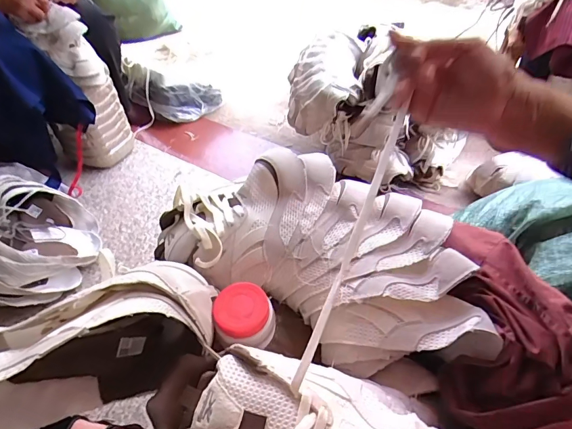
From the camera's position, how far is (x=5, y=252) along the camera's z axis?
32.20 inches

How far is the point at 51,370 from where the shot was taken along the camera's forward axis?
14.39 inches

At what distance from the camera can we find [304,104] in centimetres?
101.5

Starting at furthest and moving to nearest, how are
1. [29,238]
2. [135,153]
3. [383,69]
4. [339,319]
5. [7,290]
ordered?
[135,153], [29,238], [7,290], [339,319], [383,69]

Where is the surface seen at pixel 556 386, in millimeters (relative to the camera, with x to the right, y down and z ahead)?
(238, 151, 338)

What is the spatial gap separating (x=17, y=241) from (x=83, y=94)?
0.41 metres

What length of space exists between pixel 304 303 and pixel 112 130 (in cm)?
101.5

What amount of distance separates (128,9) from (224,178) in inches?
47.71

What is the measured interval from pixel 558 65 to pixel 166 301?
1.31 m

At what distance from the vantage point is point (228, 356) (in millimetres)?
332

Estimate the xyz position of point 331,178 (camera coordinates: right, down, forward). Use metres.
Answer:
(0.057, -0.045, 0.481)

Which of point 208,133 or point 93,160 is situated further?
point 208,133

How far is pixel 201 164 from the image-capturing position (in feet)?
4.05

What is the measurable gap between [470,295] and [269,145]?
958 mm

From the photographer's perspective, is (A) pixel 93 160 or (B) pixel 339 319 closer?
(B) pixel 339 319

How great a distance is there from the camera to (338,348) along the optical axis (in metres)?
0.40

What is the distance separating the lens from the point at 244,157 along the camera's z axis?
1.21 meters

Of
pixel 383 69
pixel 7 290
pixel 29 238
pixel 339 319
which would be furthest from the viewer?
pixel 29 238

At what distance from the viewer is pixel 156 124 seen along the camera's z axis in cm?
139.3

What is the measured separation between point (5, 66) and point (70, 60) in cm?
14.2

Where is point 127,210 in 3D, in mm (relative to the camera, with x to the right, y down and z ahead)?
(-452, -13, 1094)

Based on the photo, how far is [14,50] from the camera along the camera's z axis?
90.7 cm

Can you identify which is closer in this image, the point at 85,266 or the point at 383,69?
the point at 383,69
